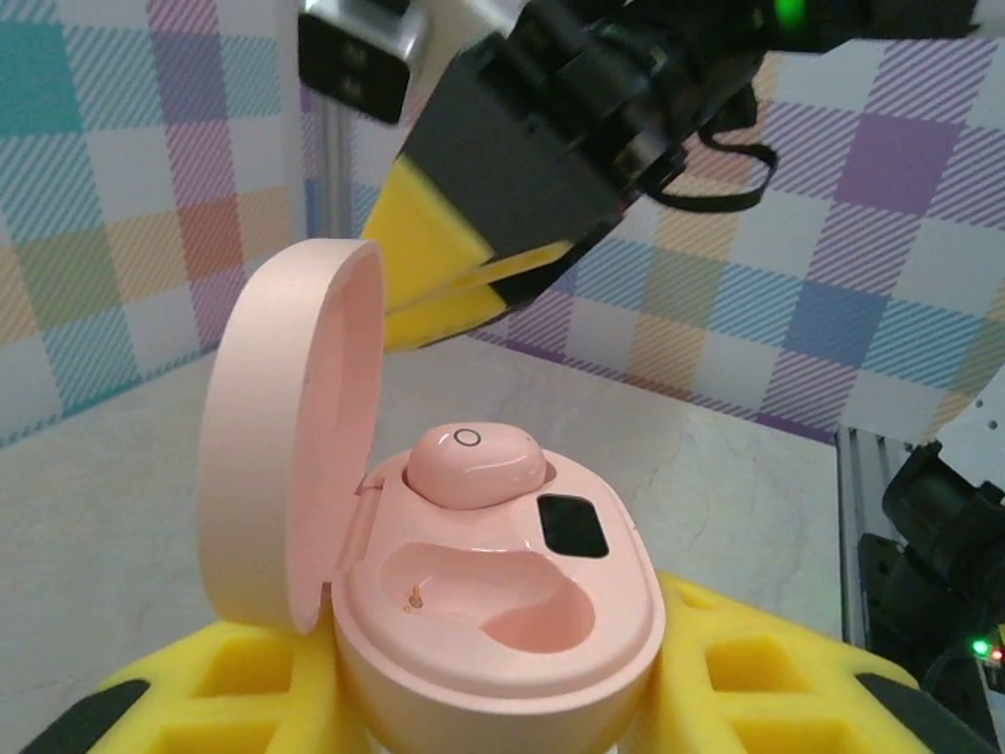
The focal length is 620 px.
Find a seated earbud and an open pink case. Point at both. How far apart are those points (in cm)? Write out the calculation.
Seated earbud: at (476, 464), depth: about 8.8 cm
Open pink case: at (518, 629), depth: about 7.1 cm
Offset in the image plane: about 1.8 cm
Depth offset = 8.8 - 7.1 = 1.7 cm
Total distance = sqrt(offset in the image plane^2 + depth offset^2) = sqrt(1.8^2 + 1.7^2) = 2.5 cm
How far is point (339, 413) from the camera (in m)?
0.091
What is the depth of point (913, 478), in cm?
41.9
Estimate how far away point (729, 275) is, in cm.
72.8
